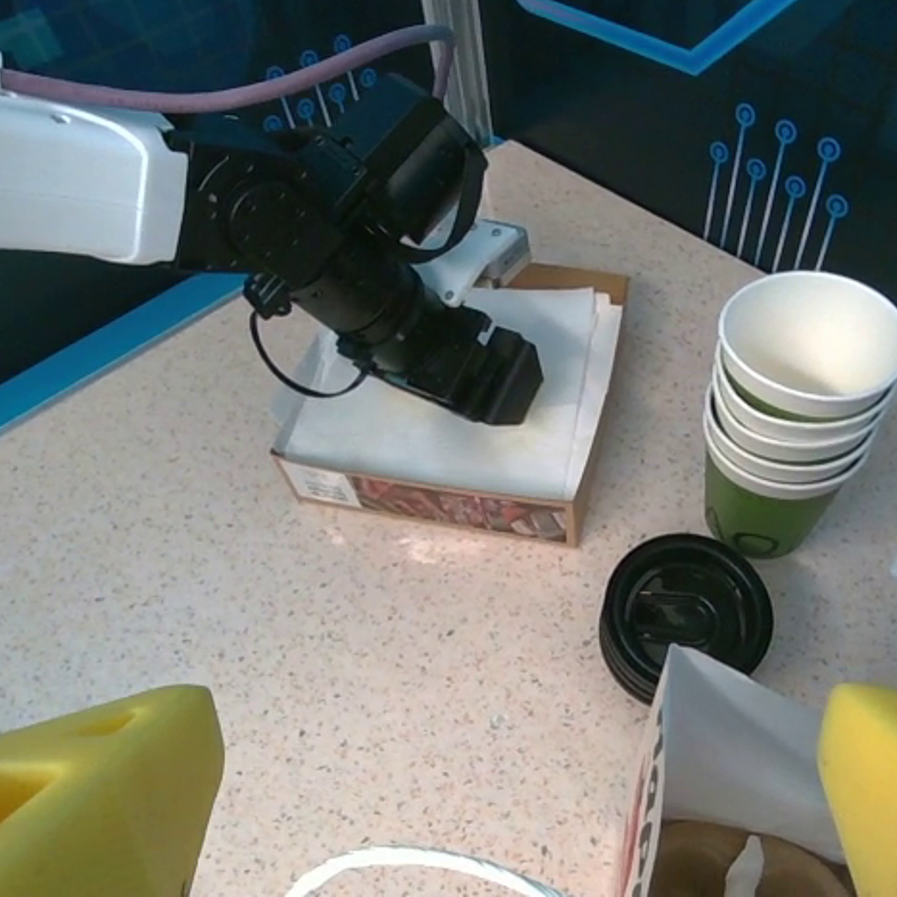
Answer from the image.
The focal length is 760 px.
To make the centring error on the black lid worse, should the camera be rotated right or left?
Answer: left
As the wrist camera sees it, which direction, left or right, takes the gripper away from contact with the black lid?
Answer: left
